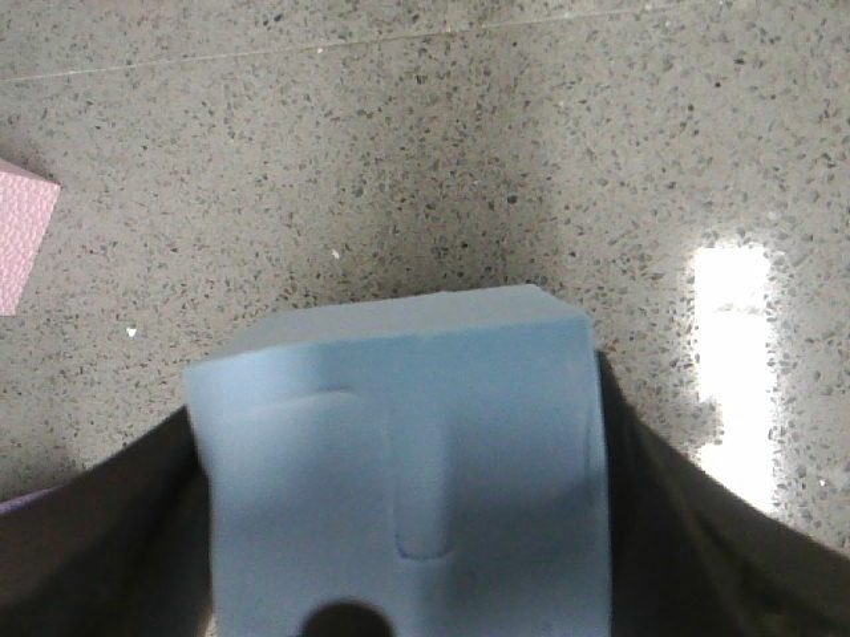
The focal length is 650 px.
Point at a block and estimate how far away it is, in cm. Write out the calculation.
Location: (403, 450)
Edges: (212, 494), (604, 457)
Size in the image = sqrt((604 - 212)^2 + (494 - 457)^2) = 394 px
Actual size: about 5.5 cm
Distance from the camera = focal length * actual size / size in the image = 650 * 5.5 / 394 = 9.1 cm
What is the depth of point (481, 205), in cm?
23.0
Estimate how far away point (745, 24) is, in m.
0.21
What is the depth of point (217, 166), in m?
0.26
